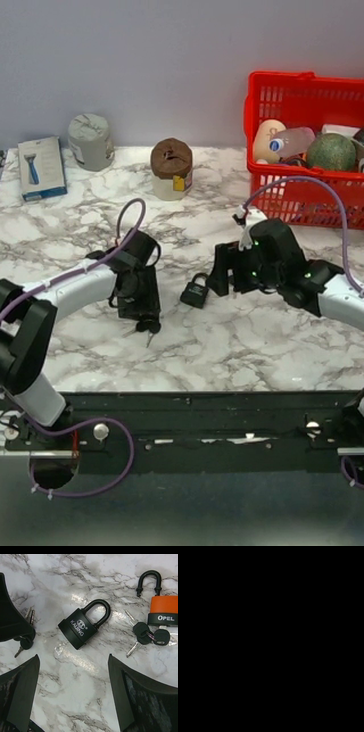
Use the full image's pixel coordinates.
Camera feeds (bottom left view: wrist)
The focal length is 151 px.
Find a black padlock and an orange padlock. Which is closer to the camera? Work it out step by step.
Black padlock: pixel (80, 628), depth ≈ 24.6 cm
Orange padlock: pixel (166, 605), depth ≈ 20.7 cm
Depths: 20.7 < 24.6
Closer: orange padlock
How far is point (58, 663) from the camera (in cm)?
29.1
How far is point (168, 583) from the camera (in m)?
0.225
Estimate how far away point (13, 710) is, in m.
0.092
